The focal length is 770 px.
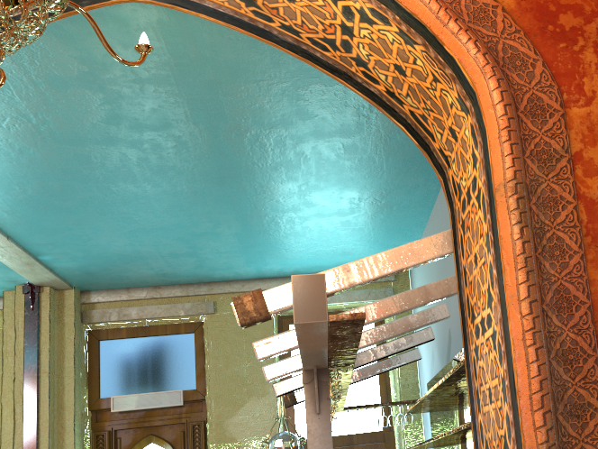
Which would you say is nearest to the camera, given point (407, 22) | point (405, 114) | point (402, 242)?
point (407, 22)

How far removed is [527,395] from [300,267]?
784 centimetres

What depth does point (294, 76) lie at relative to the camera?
5.88 meters

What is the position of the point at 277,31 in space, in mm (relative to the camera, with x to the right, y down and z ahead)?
(-118, -1086, 4631)

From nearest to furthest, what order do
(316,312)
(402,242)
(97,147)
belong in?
(316,312) → (97,147) → (402,242)

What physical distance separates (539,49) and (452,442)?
17.2 ft

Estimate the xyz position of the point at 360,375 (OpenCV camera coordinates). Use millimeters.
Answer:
(734, 1773, 8993)

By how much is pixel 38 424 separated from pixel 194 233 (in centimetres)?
325

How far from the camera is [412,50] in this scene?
3859 millimetres

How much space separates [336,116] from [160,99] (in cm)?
134

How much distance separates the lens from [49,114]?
6367mm

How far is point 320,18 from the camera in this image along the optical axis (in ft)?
14.0

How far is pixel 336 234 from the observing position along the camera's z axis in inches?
372

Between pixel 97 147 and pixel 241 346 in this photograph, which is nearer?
pixel 97 147

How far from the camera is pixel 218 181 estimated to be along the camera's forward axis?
772cm

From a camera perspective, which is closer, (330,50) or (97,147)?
(330,50)

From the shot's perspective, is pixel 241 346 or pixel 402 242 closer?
pixel 402 242

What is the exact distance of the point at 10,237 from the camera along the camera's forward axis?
29.4ft

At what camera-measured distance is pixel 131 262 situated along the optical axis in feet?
33.0

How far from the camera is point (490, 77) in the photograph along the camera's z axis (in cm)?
336

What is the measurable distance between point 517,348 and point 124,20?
3.40m

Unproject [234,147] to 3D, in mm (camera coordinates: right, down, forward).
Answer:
(-539, -650, 7004)

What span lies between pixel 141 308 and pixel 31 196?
352 centimetres
